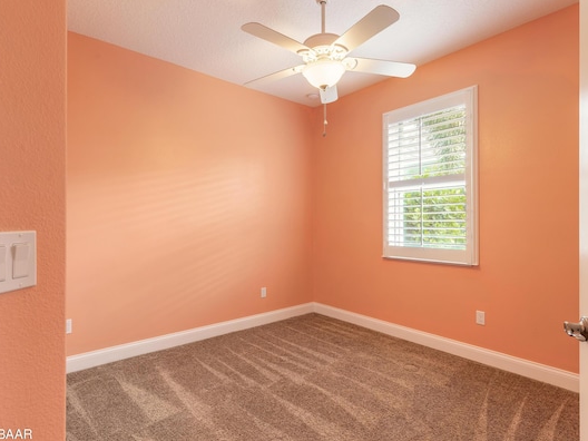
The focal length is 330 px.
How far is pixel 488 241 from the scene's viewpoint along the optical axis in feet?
8.84

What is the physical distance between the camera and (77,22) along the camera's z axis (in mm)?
2483

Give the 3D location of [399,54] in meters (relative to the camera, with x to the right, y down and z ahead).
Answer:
(0.94, -1.49, 2.90)

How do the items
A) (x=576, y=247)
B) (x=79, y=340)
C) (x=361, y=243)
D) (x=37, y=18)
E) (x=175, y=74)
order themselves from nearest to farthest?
(x=37, y=18) → (x=576, y=247) → (x=79, y=340) → (x=175, y=74) → (x=361, y=243)

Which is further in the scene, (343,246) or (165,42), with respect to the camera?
(343,246)

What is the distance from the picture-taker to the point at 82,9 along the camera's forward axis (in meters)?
2.34

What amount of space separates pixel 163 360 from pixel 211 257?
103 centimetres

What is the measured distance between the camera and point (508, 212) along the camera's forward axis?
258 cm

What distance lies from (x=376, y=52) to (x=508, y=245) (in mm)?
1966

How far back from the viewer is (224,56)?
2.98 m

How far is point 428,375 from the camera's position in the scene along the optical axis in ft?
8.24

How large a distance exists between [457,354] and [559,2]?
2782 millimetres

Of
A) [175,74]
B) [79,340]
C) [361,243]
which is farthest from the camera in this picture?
[361,243]

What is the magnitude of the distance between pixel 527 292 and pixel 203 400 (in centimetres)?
249

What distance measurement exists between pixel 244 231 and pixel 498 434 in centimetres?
275

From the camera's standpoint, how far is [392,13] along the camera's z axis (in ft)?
5.23

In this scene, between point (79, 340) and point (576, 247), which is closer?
point (576, 247)

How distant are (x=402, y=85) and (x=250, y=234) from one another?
2.26 m

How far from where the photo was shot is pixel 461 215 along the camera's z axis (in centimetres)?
285

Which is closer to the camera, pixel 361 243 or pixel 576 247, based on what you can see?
pixel 576 247

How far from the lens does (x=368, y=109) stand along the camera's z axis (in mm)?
3649

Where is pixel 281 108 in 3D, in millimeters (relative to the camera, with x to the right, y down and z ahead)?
(-154, -1375, 4019)

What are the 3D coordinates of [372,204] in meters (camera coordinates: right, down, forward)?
(0.88, -0.18, 3.63)
